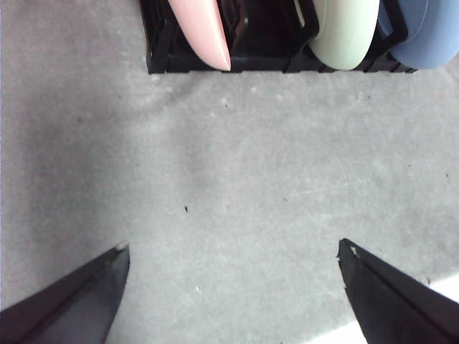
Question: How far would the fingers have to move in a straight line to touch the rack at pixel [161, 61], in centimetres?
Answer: 24.9

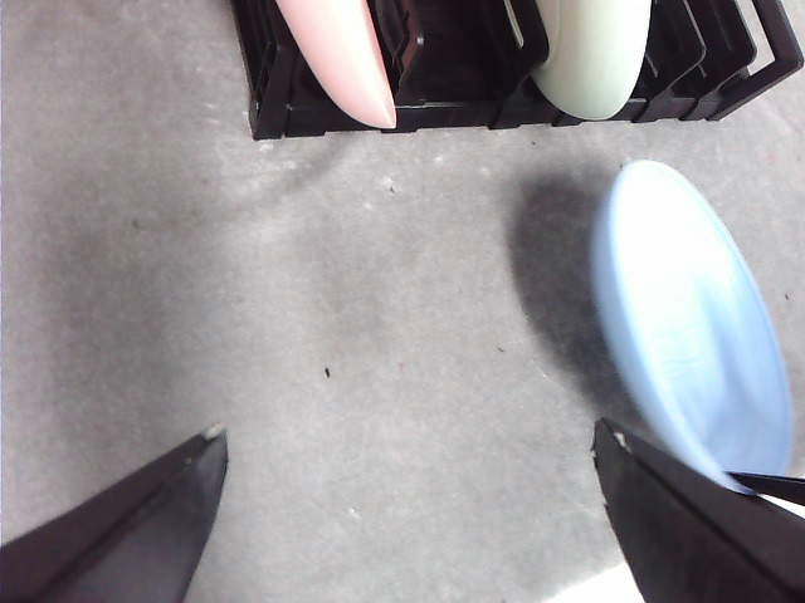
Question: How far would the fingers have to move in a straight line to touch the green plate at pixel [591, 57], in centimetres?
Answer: 24.7

